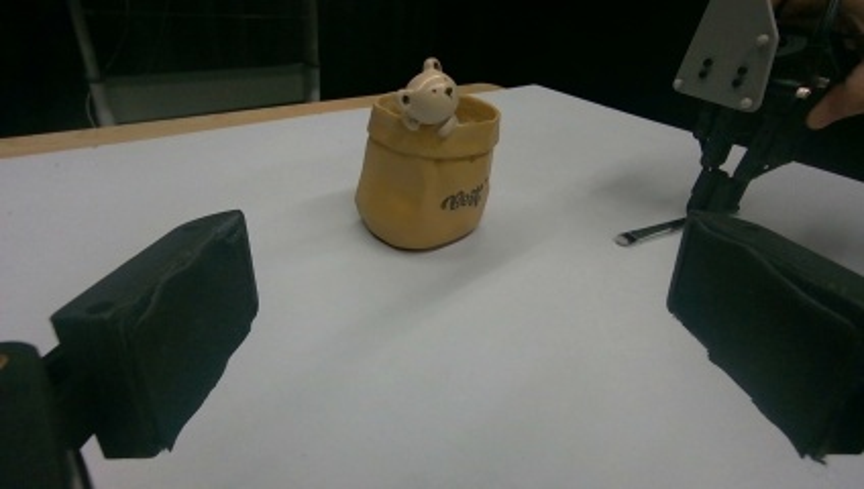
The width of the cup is 7 cm.
